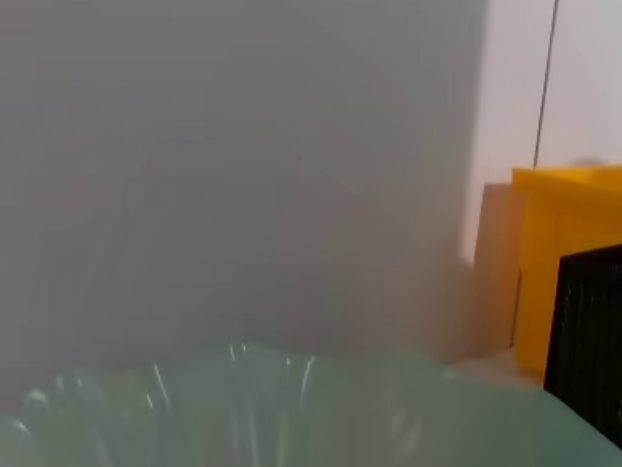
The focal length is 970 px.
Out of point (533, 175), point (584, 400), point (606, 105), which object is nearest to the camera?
point (584, 400)

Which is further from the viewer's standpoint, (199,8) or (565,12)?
(565,12)

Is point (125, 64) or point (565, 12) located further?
point (565, 12)

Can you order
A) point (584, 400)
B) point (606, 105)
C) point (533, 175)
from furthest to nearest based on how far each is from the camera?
point (606, 105), point (533, 175), point (584, 400)

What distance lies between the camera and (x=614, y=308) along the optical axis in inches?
14.13

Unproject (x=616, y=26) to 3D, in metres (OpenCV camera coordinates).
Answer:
(0.191, -0.129, 0.613)

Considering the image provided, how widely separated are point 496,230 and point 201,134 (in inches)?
8.60

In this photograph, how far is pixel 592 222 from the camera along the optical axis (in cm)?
50.8

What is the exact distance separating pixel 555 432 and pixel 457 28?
0.802ft

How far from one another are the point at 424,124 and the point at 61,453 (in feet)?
0.854

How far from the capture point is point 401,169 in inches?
20.16

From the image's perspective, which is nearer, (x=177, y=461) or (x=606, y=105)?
(x=177, y=461)

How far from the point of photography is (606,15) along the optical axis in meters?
0.603

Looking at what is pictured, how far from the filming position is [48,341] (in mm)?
401

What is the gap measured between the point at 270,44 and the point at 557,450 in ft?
0.711

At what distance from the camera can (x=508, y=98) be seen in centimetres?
55.8

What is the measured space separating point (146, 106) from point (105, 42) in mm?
31

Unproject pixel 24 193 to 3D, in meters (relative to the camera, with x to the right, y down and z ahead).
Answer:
(-0.109, -0.015, 0.384)

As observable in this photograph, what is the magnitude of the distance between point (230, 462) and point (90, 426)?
5.6cm

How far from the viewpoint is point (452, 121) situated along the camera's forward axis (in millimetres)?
531

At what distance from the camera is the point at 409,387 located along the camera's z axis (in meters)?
0.403

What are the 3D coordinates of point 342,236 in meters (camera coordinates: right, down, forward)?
(0.016, 0.002, 0.494)

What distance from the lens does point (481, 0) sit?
0.527 m
